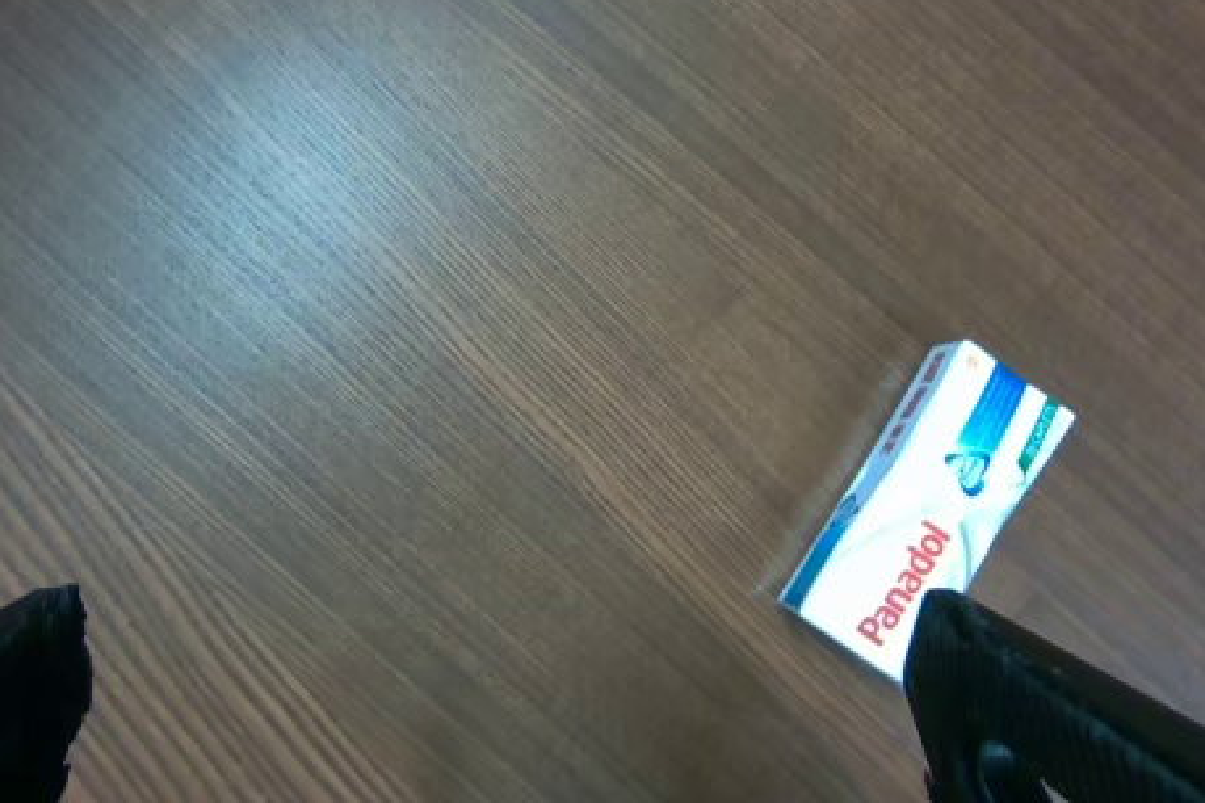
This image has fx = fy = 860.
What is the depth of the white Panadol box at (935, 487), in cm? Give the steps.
Actual size ≈ 11.8 cm
Edges: (838, 639), (1010, 372)
Size in the image = √((1010 - 838)² + (639 - 372)²) = 318 px
Distance = focal length × actual size / size in the image = 860 × 11.8 / 318 = 31.9 cm
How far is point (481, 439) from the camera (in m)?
0.322
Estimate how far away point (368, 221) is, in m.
0.331
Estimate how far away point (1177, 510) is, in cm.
34.0
